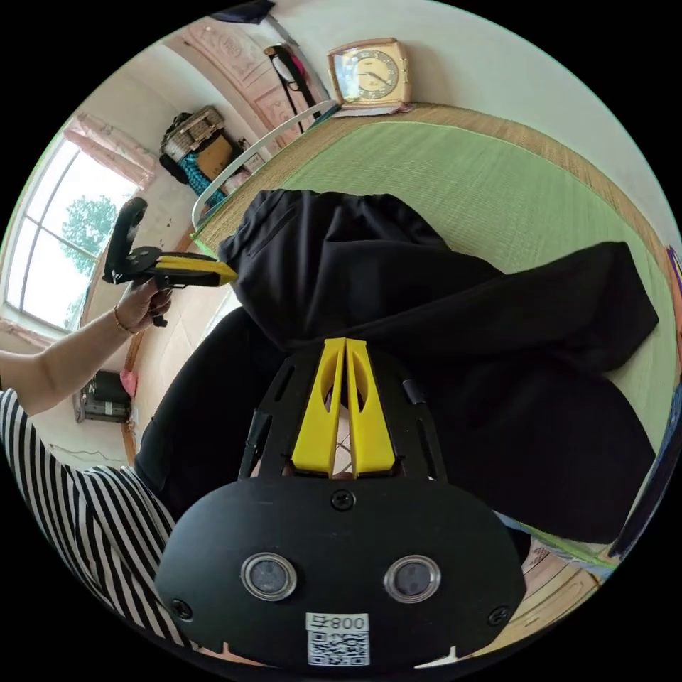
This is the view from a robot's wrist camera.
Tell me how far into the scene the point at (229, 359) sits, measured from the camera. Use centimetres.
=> That's 26.4 centimetres.
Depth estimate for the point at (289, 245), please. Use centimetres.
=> Depth: 27.7 centimetres.
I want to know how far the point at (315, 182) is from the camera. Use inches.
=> It's roughly 14.4 inches from the lens.
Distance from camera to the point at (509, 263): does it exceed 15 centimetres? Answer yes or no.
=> yes
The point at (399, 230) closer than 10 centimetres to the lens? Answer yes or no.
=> no
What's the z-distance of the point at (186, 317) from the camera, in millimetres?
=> Approximately 1378 millimetres.
